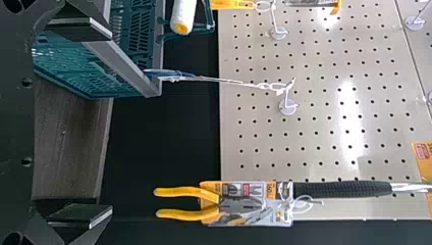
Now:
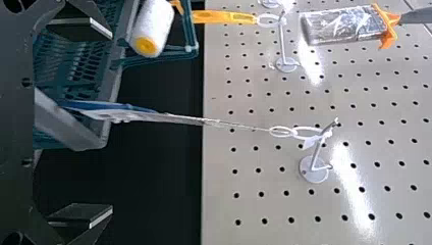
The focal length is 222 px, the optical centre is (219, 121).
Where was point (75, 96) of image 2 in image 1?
[137, 62]
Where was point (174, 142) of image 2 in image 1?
[200, 90]
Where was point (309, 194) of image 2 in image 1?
[282, 121]
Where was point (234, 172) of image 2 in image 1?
[239, 108]
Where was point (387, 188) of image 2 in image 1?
[329, 117]
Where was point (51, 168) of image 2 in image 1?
[124, 108]
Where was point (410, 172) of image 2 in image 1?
[345, 108]
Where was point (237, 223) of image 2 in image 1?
[240, 136]
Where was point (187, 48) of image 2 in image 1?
[207, 26]
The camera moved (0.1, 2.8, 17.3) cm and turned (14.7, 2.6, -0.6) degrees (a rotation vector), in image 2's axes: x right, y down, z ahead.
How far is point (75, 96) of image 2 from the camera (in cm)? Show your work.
Same point in image 1: (137, 62)
Lens distortion: small
Without the rotation = (137, 62) rotated by (-14.7, -2.6, 0.6) degrees = (129, 119)
Shift in x = 129 - 75 = 54 px
Pixels from centre = 129 - 219 = -90 px
Depth = (focal length * move right - pixels from centre * move ahead) / shift = (222 * 0.1 - (-90) * 17.3) / 54 = (22.2 - (-1557)) / 54 = 1579.2 / 54 = 29.2 cm
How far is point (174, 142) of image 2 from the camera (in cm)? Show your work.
Same point in image 1: (200, 90)
Lens distortion: small
Without the rotation = (200, 90) rotated by (-14.7, -2.6, 0.6) degrees = (190, 147)
Shift in x = 190 - 174 = 16 px
Pixels from centre = 190 - 219 = -29 px
Depth = (focal length * move right - pixels from centre * move ahead) / shift = (222 * 0.1 - (-29) * 17.3) / 16 = (22.2 - (-501.7)) / 16 = 523.9 / 16 = 32.7 cm
